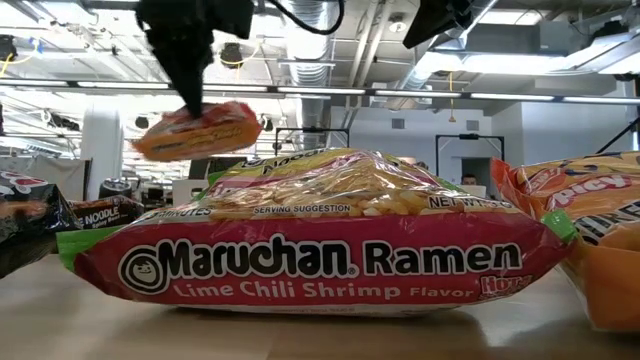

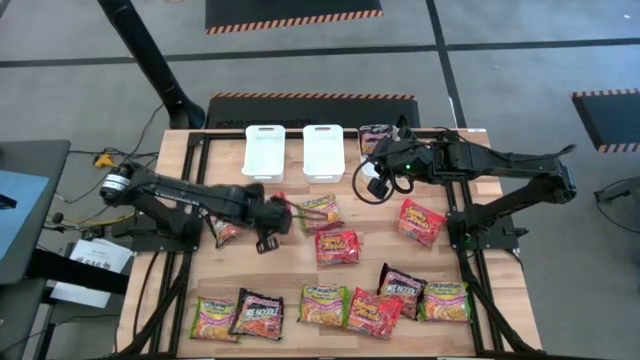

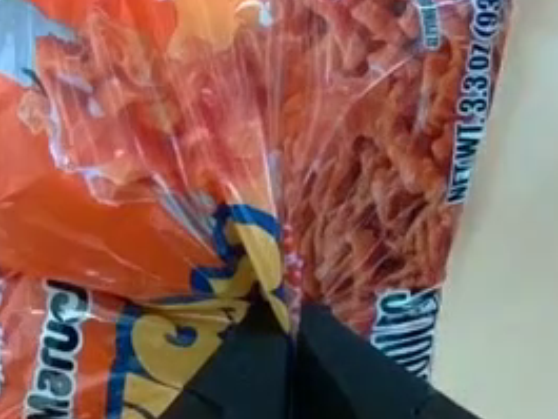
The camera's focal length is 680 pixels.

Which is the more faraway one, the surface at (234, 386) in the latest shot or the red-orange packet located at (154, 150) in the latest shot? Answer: the red-orange packet located at (154, 150) in the latest shot
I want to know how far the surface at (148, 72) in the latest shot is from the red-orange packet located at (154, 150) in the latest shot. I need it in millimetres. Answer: 11 millimetres
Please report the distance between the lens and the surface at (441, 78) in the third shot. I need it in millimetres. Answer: 107 millimetres
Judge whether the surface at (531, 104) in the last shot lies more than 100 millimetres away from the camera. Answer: yes
